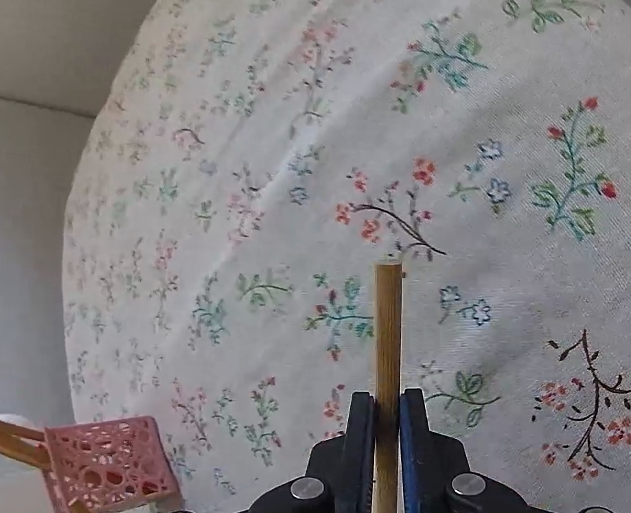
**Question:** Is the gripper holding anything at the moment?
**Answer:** Yes, it is holding a light brown wooden stick between its two fingers.

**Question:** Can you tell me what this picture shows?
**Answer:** A dark two-fingered gripper holds a wooden stick over a white cloth printed with small flowers and sprigs, with a pink lattice-patterned basket at the lower left.

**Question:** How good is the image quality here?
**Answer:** The picture is somewhat soft, with even, muted lighting, but the main things are easy to make out.

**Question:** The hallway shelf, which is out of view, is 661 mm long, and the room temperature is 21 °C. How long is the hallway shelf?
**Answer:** The hallway shelf is 661 mm long.

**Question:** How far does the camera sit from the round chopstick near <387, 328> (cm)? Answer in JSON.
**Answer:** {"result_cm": 10.8}

